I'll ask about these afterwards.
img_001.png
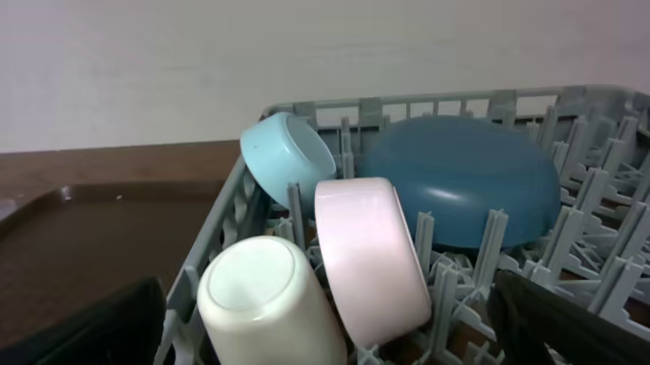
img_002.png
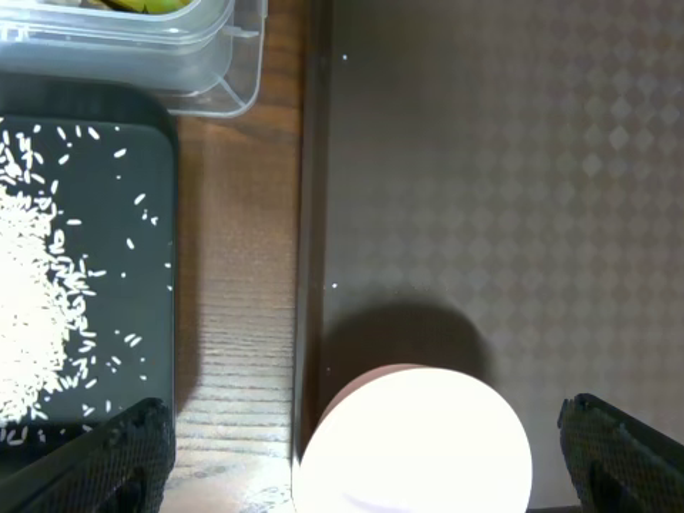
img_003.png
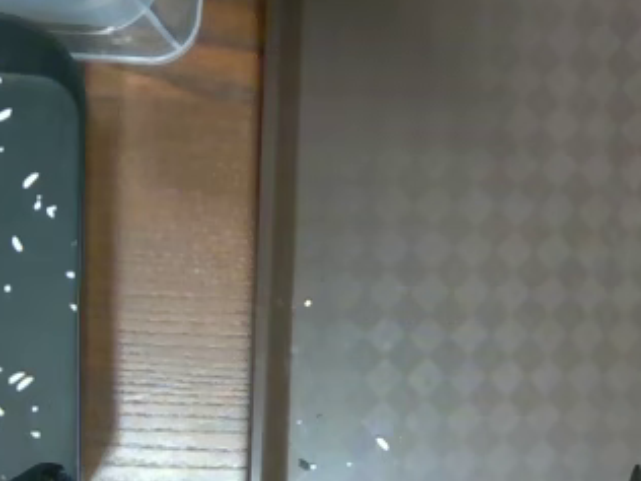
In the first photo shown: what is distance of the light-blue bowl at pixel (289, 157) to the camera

32.1 centimetres

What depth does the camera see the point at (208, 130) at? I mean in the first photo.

62.1 centimetres

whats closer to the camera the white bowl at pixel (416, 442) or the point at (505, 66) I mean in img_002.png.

the white bowl at pixel (416, 442)

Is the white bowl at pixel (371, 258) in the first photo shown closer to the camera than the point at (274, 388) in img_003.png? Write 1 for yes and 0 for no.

1

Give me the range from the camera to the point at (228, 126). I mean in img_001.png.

61.6 centimetres

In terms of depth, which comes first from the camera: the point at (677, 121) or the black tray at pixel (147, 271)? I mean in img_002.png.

the black tray at pixel (147, 271)

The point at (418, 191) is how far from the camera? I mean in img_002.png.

26.4 centimetres

